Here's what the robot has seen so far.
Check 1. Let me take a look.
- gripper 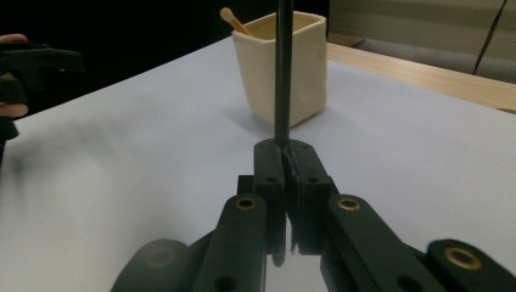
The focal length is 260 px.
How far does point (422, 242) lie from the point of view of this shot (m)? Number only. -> 0.190
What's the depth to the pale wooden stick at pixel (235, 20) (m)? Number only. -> 0.288
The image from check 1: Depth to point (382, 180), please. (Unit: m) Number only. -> 0.237
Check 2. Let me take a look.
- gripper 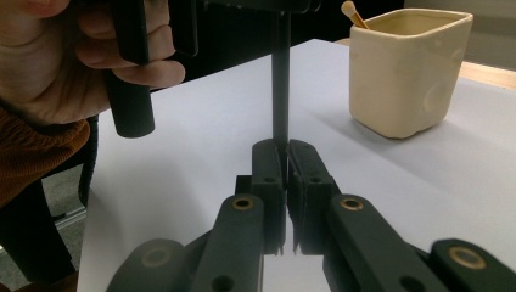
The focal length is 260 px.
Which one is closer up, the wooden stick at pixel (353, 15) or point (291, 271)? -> point (291, 271)
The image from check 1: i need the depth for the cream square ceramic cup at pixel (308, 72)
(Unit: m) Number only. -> 0.282
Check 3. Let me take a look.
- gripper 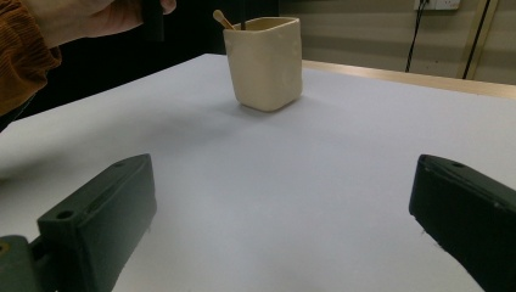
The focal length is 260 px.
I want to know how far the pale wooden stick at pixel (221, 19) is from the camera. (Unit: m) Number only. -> 0.341
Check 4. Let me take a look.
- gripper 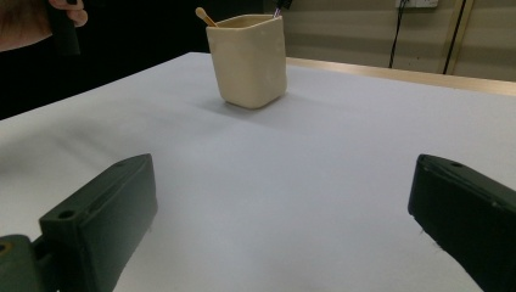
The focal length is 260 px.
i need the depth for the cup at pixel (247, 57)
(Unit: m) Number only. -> 0.323
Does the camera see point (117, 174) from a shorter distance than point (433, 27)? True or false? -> True
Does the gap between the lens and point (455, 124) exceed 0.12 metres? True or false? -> True
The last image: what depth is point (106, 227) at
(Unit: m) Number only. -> 0.063
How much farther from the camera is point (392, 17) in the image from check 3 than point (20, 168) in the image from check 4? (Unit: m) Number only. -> 0.950
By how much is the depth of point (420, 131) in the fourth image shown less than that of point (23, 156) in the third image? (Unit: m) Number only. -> 0.080
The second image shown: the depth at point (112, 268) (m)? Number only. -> 0.217
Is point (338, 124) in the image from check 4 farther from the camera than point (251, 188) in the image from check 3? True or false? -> True
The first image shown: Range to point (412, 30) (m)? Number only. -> 1.256
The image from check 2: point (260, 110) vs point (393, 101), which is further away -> point (260, 110)
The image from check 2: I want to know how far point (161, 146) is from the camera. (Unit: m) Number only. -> 0.359
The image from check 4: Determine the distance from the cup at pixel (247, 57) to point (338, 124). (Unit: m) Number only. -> 0.137
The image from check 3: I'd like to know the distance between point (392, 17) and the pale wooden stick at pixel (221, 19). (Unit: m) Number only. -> 1.254
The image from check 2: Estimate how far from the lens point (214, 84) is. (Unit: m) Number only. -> 0.508
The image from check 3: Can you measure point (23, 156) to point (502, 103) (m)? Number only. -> 0.618
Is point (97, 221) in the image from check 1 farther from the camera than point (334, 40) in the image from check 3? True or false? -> False
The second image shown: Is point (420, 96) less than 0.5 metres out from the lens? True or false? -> True
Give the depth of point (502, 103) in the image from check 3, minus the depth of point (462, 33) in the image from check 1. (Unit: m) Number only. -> -0.803
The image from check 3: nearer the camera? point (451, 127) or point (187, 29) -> point (451, 127)
